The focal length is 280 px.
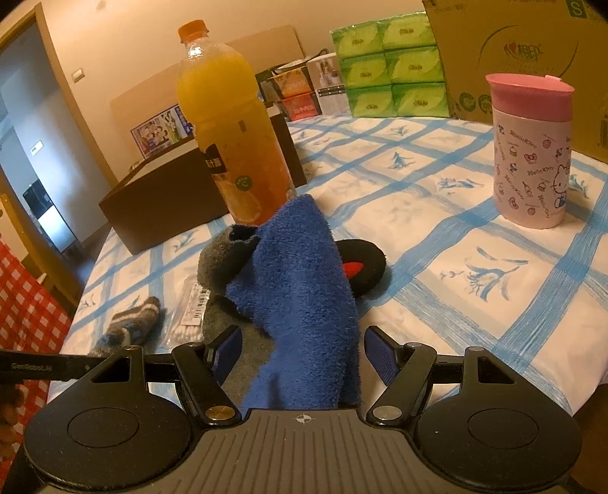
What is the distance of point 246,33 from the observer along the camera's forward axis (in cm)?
143.8

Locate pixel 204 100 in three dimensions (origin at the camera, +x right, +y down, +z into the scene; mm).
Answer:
(-99, -162, 239)

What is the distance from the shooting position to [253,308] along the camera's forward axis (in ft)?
0.664

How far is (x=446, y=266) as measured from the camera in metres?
0.213

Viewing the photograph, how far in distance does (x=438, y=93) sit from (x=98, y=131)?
1916 millimetres

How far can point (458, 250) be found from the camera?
0.220m

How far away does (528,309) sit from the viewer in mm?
152

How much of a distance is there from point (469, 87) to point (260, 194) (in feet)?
1.498

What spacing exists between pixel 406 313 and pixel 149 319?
0.818 feet

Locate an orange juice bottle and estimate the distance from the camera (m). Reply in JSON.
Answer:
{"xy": [232, 144], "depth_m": 0.264}

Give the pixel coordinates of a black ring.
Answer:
[365,266]

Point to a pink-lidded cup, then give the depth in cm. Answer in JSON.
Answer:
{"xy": [532, 152], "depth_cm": 16.8}

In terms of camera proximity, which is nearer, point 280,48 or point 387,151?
point 387,151

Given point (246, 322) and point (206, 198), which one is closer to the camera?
point (246, 322)

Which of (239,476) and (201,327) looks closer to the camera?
(239,476)

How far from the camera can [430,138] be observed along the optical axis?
42.3cm

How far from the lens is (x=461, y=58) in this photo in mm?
365

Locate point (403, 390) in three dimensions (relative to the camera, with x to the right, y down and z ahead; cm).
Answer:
(2.7, 3.5, 6.8)

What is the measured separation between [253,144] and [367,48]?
481 mm

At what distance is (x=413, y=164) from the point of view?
0.369 meters
